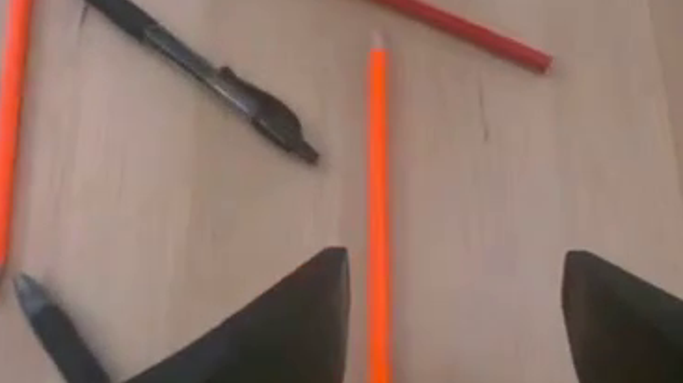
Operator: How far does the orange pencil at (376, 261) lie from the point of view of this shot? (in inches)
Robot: 8.8 inches
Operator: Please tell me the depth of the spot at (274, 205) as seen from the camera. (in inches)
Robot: 9.2 inches
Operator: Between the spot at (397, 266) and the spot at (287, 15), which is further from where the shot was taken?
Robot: The spot at (287, 15)
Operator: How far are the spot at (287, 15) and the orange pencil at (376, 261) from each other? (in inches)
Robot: 4.4 inches
